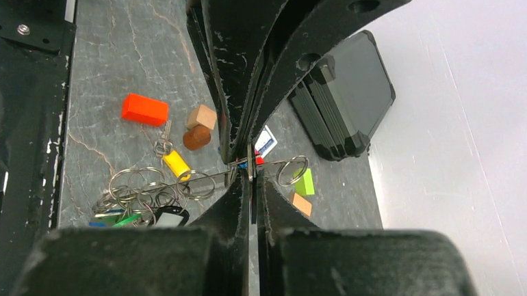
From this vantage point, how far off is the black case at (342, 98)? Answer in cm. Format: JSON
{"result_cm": 56.4}
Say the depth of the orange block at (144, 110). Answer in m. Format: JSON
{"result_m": 0.367}
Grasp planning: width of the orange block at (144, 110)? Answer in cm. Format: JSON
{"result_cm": 3.3}
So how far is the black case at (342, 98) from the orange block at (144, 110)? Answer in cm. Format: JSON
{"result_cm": 36.3}
